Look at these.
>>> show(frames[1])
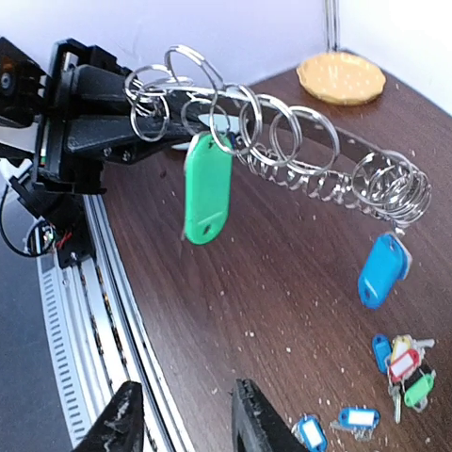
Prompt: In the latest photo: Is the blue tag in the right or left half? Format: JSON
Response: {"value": "right"}

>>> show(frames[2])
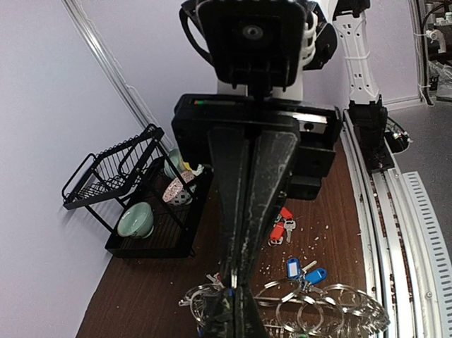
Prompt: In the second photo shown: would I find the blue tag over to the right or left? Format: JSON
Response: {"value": "right"}

